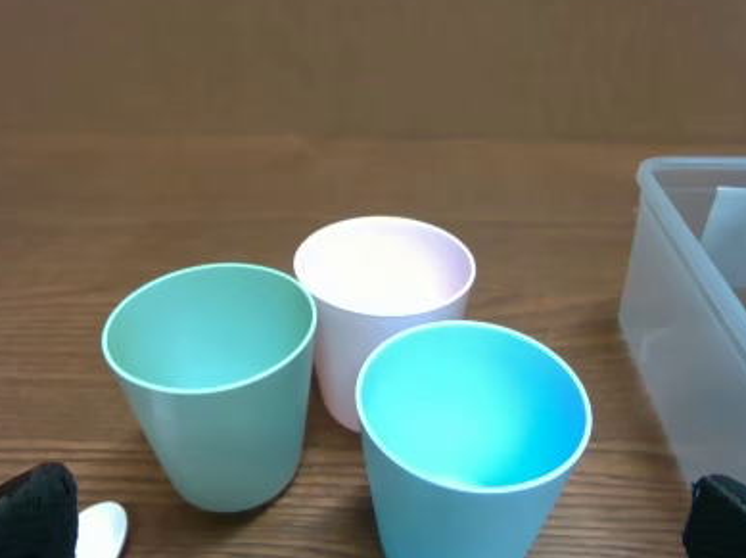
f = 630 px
For the teal cup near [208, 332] to be kept by the crop, which half of the frame should be trimmed off, right or left?
Answer:
right
Relative to the teal cup, is steering to the left a move away from or toward it?
Answer:
toward
